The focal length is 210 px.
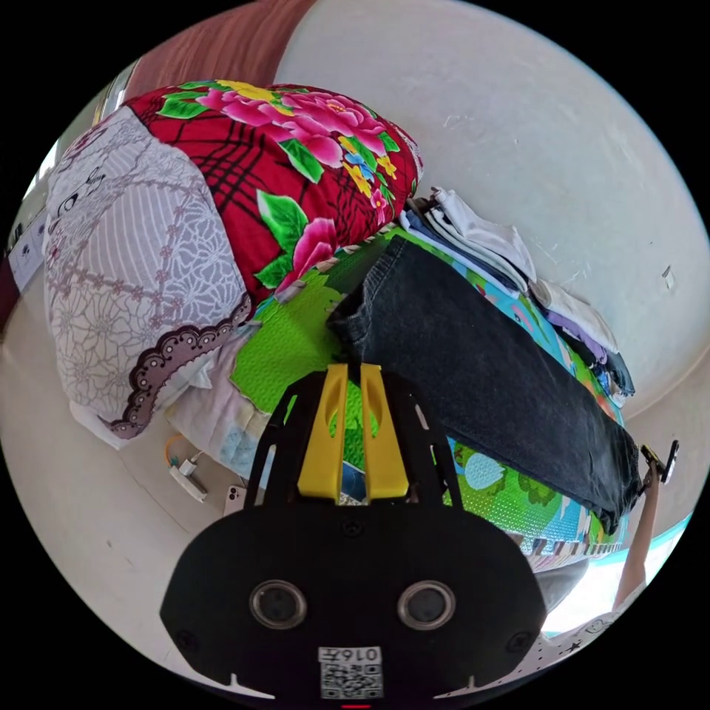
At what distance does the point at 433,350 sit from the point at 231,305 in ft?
0.926

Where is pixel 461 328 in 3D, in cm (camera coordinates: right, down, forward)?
(19.8, -6.4, 37.1)

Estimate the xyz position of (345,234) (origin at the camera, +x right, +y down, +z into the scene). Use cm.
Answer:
(-2.1, -21.2, 31.8)

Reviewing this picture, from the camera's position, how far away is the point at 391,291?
34.4 centimetres

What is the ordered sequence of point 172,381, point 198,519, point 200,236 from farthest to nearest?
point 198,519 > point 172,381 > point 200,236

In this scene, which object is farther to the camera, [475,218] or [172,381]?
[475,218]

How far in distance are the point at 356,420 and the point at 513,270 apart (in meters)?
0.655

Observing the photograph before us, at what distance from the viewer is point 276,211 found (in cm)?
19.2

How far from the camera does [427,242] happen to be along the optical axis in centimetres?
59.2

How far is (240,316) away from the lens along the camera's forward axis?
215 millimetres

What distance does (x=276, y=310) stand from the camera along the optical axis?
0.920 feet

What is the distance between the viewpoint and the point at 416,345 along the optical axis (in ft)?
1.032

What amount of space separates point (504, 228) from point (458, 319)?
0.648 metres

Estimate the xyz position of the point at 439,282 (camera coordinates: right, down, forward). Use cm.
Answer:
(16.9, -16.2, 40.1)

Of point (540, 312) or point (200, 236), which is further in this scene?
point (540, 312)

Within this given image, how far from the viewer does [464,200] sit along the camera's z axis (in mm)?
712

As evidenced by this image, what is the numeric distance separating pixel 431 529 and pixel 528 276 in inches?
30.72

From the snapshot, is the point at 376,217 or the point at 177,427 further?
the point at 376,217

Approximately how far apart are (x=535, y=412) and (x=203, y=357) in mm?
557

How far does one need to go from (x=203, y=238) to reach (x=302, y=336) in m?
0.168

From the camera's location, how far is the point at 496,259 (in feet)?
1.693

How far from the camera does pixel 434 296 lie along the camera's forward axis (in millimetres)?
383

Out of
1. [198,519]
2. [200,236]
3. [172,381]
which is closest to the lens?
[200,236]
